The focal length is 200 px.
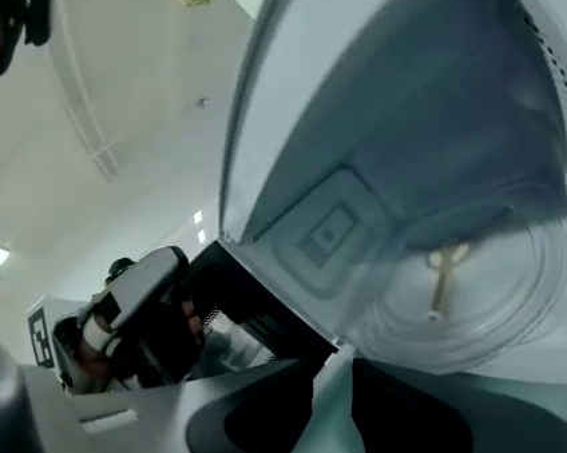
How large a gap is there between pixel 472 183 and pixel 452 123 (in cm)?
9.4

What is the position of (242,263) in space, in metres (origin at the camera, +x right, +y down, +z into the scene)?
(-0.053, 0.046, 0.257)

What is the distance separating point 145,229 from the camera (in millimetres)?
3009

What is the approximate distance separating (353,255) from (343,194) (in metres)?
0.11

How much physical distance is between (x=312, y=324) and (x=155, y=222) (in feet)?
11.41

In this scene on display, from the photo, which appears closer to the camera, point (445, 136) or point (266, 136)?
point (266, 136)

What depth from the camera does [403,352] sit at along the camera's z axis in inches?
5.88

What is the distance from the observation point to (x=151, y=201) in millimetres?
2962

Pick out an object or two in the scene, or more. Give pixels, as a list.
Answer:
- turntable plate [492,285]

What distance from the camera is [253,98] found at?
87mm

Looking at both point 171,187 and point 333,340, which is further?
point 171,187

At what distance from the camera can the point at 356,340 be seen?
22.2 cm

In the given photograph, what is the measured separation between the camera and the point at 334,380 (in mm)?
207

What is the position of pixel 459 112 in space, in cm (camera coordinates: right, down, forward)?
(20.9, -15.7, 18.3)

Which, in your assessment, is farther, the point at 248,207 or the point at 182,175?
the point at 182,175

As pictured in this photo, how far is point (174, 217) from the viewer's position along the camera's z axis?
319.1cm

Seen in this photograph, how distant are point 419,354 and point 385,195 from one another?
28.4 centimetres

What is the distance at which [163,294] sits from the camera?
15.0 centimetres
